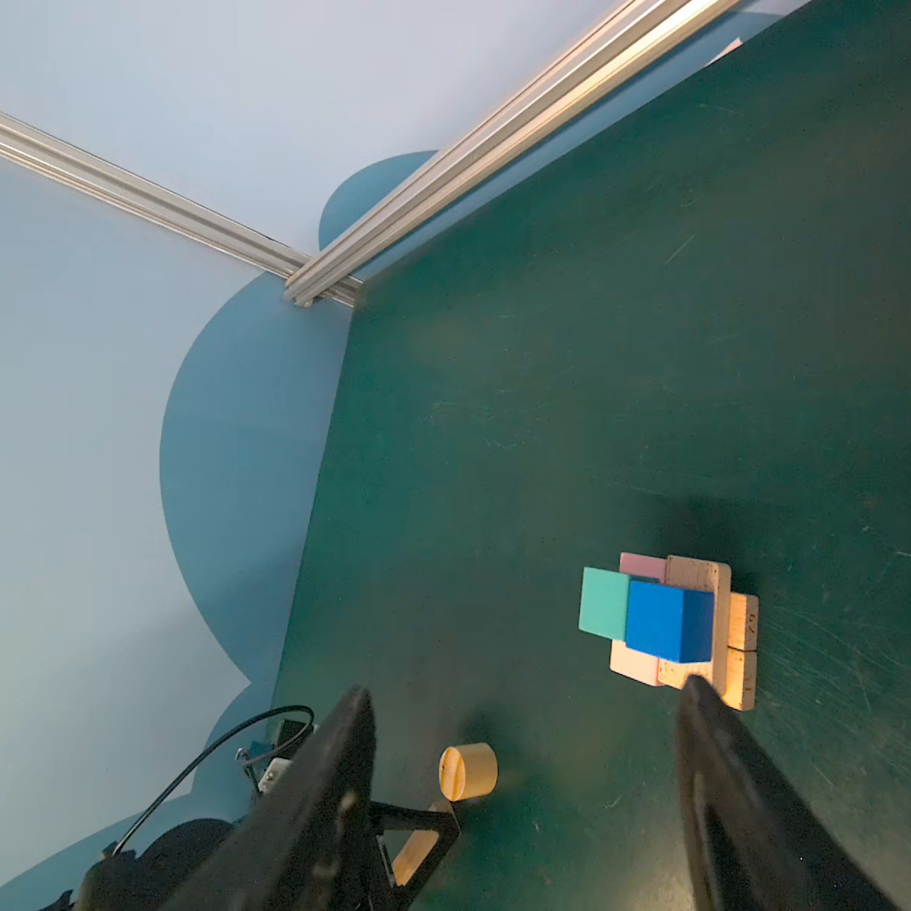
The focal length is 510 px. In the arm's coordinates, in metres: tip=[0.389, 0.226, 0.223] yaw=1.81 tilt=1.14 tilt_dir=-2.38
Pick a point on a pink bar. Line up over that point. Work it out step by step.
Pink bar: at (650, 567)
Spot straight below the gripper: (859, 687)
Gap right in the image ≈ -0.079 m
Gap up in the image ≈ 0.056 m
Image right, in the arm's axes = (cos(yaw), sin(yaw)) = (cos(1.81), sin(1.81)) = (-0.237, 0.972)
Image up, in the arm's axes = (-sin(yaw), cos(yaw)) = (-0.972, -0.237)
Move = gap right × image right + gap up × image up = -0.079 × (-0.237, 0.972) + 0.056 × (-0.972, -0.237) = (-0.036, -0.090) m
New position = tip + move = (0.389, 0.226) + (-0.036, -0.090) = (0.353, 0.136) m
Length of the move = √((-0.036)² + (-0.090)²) = 0.097 m
Lined up before the move (within 0.02 m)? 0.097 ≥ 0.02, so no
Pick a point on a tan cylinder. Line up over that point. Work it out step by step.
Tan cylinder: at (468, 764)
Spot straight below the gripper: (859, 687)
Gap right in the image ≈ -0.242 m
Gap up in the image ≈ -0.044 m
Image right, in the arm's axes = (cos(yaw), sin(yaw)) = (cos(1.81), sin(1.81)) = (-0.237, 0.972)
Image up, in the arm's axes = (-sin(yaw), cos(yaw)) = (-0.972, -0.237)
Move = gap right × image right + gap up × image up = -0.242 × (-0.237, 0.972) + (-0.044) × (-0.972, -0.237) = (0.100, -0.225) m
New position = tip + move = (0.389, 0.226) + (0.100, -0.225) = (0.489, 0.001) m
Length of the move = √(0.100² + (-0.225)²) = 0.246 m
Lined up before the move (within 0.02 m)? 0.246 ≥ 0.02, so no
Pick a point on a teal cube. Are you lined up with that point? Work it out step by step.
Teal cube: at (604, 586)
Spot straight below the gripper: (859, 687)
Gap right in the image ≈ -0.088 m
Gap up in the image ≈ 0.045 m
Image right, in the arm's axes = (cos(yaw), sin(yaw)) = (cos(1.81), sin(1.81)) = (-0.237, 0.972)
Image up, in the arm's axes = (-sin(yaw), cos(yaw)) = (-0.972, -0.237)
Move = gap right × image right + gap up × image up = -0.088 × (-0.237, 0.972) + 0.045 × (-0.972, -0.237) = (-0.023, -0.096) m
New position = tip + move = (0.389, 0.226) + (-0.023, -0.096) = (0.366, 0.130) m
Length of the move = √((-0.023)² + (-0.096)²) = 0.099 m
Lined up (within 0.02 m)? 0.099 ≥ 0.02, so no
